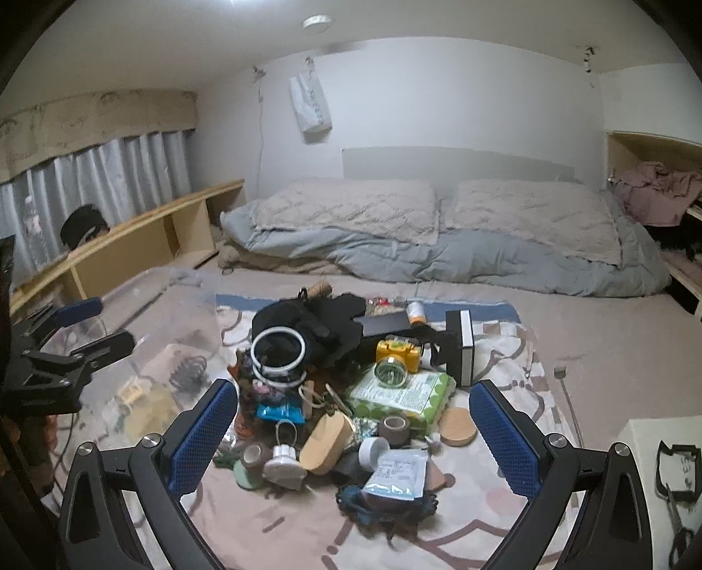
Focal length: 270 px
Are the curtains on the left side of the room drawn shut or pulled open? Drawn shut
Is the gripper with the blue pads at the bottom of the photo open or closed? The gripper is open.
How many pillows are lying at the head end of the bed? There are two pillows at the head end of the bed.
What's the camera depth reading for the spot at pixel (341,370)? Close to 0.396 metres.
